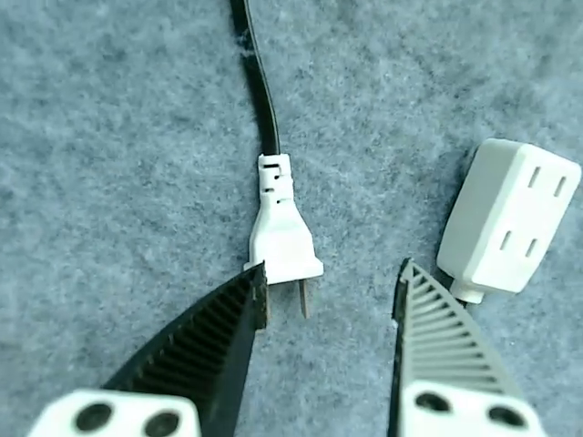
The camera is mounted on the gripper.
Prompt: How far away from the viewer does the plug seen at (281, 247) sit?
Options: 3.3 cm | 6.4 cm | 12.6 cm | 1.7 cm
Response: 12.6 cm

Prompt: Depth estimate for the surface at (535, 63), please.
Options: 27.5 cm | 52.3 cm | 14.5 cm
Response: 14.5 cm

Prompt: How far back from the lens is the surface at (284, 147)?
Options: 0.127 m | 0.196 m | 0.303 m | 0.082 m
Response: 0.127 m

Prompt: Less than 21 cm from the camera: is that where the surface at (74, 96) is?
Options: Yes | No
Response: Yes

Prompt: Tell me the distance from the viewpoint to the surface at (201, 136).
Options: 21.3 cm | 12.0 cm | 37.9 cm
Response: 12.0 cm

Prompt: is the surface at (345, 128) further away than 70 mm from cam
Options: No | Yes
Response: Yes

